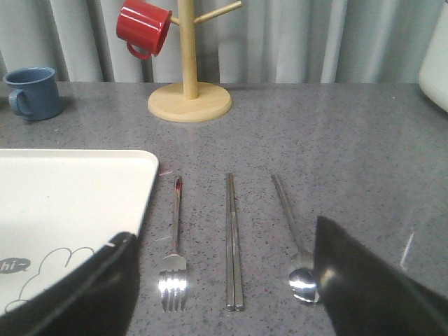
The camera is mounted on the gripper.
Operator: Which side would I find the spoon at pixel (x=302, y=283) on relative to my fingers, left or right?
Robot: right
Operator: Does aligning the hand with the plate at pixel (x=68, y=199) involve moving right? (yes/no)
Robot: No.
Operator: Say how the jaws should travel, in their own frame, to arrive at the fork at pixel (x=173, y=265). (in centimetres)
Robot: left by 4.9 / down by 13.3 / forward by 16.7
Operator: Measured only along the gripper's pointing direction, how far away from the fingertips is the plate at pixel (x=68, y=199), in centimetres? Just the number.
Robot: 26.1
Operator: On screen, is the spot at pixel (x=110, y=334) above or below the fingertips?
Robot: Below.
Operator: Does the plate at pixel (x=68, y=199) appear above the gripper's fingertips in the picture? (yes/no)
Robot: Yes.
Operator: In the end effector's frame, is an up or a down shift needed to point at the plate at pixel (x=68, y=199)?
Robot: down
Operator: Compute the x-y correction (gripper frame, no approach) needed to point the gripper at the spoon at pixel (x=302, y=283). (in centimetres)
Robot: right by 6.8 / down by 14.1
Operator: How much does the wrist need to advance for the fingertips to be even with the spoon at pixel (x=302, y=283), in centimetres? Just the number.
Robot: 15.4
